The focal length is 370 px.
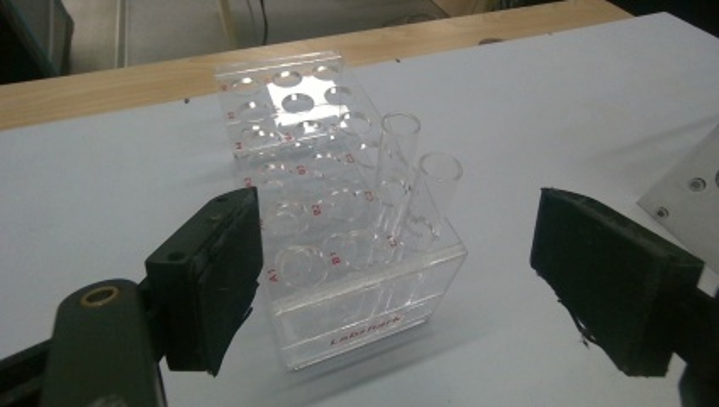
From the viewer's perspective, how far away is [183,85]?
0.352 m

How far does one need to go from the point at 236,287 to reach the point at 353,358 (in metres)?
0.124

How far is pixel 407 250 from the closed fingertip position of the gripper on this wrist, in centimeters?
3.8

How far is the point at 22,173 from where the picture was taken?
0.247m

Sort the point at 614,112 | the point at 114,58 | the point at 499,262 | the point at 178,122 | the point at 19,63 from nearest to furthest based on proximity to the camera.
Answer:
the point at 499,262, the point at 178,122, the point at 614,112, the point at 19,63, the point at 114,58

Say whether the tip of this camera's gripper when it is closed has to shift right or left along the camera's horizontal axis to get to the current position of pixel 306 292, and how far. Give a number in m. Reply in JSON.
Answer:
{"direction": "left", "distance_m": 0.029}

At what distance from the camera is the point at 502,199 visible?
26.0cm

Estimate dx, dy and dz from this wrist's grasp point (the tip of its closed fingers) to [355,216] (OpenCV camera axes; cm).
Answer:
(-1.2, 0.3, 4.4)

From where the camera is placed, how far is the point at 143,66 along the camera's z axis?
36.7 cm

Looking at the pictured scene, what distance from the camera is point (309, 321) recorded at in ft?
0.476

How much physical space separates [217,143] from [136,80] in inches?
5.98

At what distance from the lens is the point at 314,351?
0.172 metres

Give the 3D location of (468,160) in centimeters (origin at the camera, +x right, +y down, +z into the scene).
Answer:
(8.4, -3.3, 28.3)

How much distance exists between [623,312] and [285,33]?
1.914 metres

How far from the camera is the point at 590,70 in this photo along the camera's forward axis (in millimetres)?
379

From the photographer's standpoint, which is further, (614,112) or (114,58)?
(114,58)

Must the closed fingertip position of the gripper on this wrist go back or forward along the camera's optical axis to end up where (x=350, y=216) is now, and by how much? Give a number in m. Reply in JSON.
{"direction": "forward", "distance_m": 0.044}

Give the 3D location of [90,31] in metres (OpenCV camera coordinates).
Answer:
(-1.226, -0.786, 1.665)

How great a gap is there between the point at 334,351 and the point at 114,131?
0.237m

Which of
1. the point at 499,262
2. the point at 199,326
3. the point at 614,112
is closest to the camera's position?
the point at 199,326

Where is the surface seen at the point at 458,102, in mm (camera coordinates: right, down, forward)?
(89, -90, 328)

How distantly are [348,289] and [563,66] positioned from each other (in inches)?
14.53

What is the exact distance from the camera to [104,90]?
1.118 feet

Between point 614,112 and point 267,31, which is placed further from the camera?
point 267,31

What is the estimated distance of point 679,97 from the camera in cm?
35.6

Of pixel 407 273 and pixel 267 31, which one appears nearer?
pixel 407 273

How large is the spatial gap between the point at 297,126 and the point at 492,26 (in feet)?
1.300
